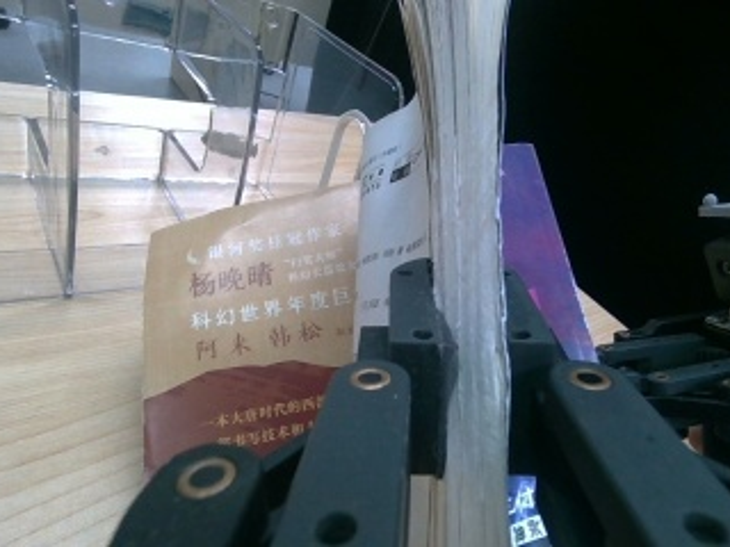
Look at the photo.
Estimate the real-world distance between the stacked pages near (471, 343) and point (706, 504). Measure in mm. 40 mm or so.
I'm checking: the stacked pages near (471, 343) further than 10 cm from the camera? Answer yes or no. no
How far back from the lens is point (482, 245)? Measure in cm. The depth is 8.5 cm.
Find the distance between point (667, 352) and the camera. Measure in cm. I'd say 21.1 cm.
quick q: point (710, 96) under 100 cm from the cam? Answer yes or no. yes
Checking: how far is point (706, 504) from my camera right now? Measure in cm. 4.6 cm or so.
